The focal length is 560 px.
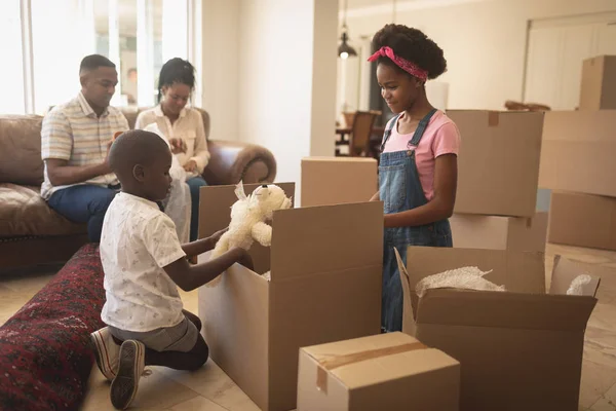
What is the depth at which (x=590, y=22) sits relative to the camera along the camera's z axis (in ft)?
22.0

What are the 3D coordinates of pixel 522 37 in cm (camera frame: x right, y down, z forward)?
(274, -215, 722)

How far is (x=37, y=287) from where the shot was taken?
259 centimetres

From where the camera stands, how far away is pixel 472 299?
123 cm

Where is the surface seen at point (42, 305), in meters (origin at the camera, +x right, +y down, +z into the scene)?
(-0.82, 0.31, 1.74)

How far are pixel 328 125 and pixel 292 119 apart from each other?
28cm

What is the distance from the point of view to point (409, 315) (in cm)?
137

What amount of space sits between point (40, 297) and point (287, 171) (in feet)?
8.61

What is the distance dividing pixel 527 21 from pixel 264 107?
4.41 m

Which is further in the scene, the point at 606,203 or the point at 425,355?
the point at 606,203

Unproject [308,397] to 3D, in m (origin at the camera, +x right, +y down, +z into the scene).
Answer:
(0.00, 0.40, 1.17)

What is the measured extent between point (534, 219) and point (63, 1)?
3384mm

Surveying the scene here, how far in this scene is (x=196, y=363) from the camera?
69.2 inches

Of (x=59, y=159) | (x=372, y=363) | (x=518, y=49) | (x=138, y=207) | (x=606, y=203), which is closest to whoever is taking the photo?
(x=372, y=363)

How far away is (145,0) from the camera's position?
15.0 feet

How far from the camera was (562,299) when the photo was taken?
1211 mm

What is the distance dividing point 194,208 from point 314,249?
67.0 inches

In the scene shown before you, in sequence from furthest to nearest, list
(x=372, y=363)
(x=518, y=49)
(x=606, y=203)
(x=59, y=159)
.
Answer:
(x=518, y=49) > (x=606, y=203) > (x=59, y=159) > (x=372, y=363)

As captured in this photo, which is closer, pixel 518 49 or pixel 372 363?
pixel 372 363

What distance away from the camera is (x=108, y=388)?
1652 millimetres

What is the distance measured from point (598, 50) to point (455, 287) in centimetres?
648

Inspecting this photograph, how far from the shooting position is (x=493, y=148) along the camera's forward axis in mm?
2361

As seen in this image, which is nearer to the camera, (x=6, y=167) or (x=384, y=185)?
(x=384, y=185)
